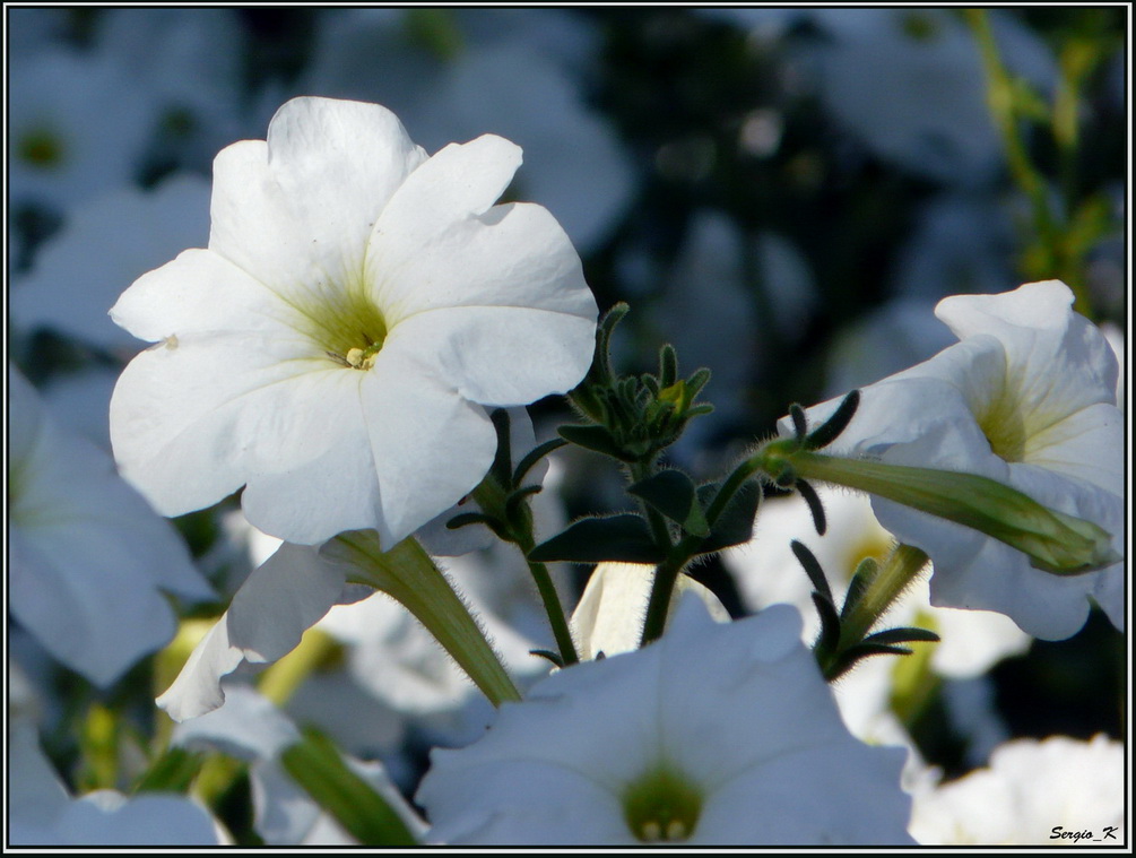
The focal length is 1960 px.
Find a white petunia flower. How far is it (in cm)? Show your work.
Location: (675, 750)
Edge pixels: (430, 771), (896, 750)
Size in the image = sqrt((896 - 430)**2 + (771 - 750)**2) = 466 px
Physical size ~ 5.8 cm
Distance = focal length * physical size / size in the image = 1960 * 5.8 / 466 = 24.4 cm
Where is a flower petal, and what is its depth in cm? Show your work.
Location: (309, 191)
Edge pixels: (227, 257), (393, 117)
Size in the image = sqrt((393 - 227)**2 + (257 - 117)**2) = 217 px
Physical size ~ 3.1 cm
Distance = focal length * physical size / size in the image = 1960 * 3.1 / 217 = 28.0 cm
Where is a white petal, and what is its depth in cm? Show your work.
Location: (222, 416)
Edge pixels: (112, 443), (356, 384)
Size in the image = sqrt((356 - 112)**2 + (443 - 384)**2) = 251 px
Physical size ~ 3.4 cm
Distance = focal length * physical size / size in the image = 1960 * 3.4 / 251 = 26.5 cm
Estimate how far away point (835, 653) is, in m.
0.285
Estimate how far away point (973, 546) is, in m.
0.268
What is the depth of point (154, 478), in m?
0.261
